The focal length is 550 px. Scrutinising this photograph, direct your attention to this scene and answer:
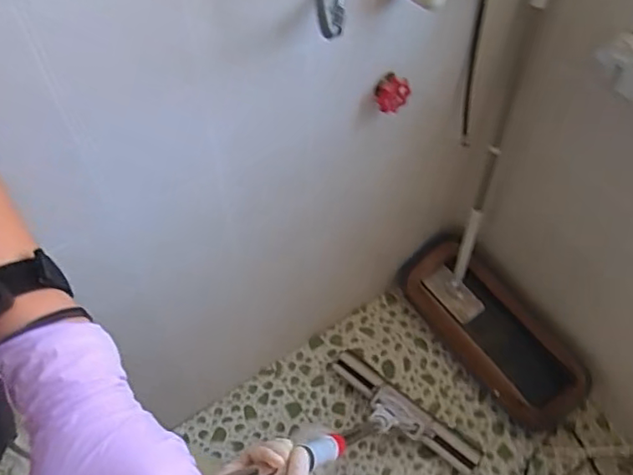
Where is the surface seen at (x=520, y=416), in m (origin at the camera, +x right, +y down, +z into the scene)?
(0.476, 0.412, 1.253)

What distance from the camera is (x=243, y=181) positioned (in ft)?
2.668

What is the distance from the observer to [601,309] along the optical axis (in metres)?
1.148

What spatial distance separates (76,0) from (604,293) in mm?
1085

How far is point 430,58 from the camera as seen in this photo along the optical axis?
31.19 inches

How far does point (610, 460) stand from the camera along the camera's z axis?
118.0 cm

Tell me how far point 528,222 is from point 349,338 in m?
0.514

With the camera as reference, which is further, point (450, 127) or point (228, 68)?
point (450, 127)

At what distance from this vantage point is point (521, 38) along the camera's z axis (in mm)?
911

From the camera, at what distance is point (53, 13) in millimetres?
490

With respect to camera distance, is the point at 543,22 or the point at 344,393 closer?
the point at 543,22

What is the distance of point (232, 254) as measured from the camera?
0.980 m

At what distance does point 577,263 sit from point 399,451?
0.562 metres

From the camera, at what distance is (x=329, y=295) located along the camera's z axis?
1284 mm

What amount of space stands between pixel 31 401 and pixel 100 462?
51 millimetres

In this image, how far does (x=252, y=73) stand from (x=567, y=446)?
106.8 centimetres

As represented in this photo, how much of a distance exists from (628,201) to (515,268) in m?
0.341

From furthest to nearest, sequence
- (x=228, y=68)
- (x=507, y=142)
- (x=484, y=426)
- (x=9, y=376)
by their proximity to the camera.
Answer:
1. (x=484, y=426)
2. (x=507, y=142)
3. (x=228, y=68)
4. (x=9, y=376)

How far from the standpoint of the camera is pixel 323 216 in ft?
3.303

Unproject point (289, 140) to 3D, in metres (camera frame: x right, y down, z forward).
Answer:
(-0.035, -0.138, 0.779)

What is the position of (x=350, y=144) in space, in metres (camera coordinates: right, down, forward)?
(0.057, -0.147, 0.859)

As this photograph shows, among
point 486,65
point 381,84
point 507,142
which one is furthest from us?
point 507,142

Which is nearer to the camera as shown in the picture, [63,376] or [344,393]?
[63,376]
